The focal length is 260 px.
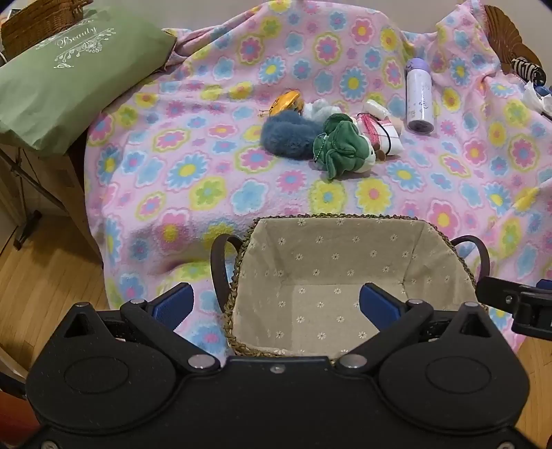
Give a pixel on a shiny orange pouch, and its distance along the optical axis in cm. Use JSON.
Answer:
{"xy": [288, 101], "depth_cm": 40.6}

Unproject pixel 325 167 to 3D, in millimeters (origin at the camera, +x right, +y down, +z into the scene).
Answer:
(65, -81, 354)

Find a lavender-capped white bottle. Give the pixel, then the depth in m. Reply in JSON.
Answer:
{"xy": [419, 95], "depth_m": 0.446}

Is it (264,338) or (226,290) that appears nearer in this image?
(226,290)

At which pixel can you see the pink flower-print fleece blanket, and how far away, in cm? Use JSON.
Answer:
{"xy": [179, 166], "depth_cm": 36.7}

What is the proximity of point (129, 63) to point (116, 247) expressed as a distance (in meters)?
0.374

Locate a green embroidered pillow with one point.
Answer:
(66, 79)

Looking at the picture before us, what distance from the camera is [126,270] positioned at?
1.015 ft

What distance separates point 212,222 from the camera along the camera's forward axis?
31.0 cm

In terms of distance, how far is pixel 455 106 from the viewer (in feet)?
1.480

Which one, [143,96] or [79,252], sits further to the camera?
[79,252]

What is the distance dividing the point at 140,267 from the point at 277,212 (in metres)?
0.204

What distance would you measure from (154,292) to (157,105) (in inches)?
14.77

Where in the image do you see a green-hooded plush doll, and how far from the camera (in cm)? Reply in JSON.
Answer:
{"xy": [340, 145], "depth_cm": 30.2}

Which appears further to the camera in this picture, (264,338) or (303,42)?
(303,42)

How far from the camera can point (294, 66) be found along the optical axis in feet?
1.609

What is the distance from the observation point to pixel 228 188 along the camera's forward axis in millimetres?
335

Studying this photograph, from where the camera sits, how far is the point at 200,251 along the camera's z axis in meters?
0.319

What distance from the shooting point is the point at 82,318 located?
65 millimetres

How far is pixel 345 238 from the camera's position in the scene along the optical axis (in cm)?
30.5

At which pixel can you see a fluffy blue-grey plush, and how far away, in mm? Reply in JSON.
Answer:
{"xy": [285, 135], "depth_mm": 360}

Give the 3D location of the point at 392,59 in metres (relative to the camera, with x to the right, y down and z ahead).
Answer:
(0.261, -0.378, 0.458)

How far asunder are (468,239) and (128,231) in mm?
416
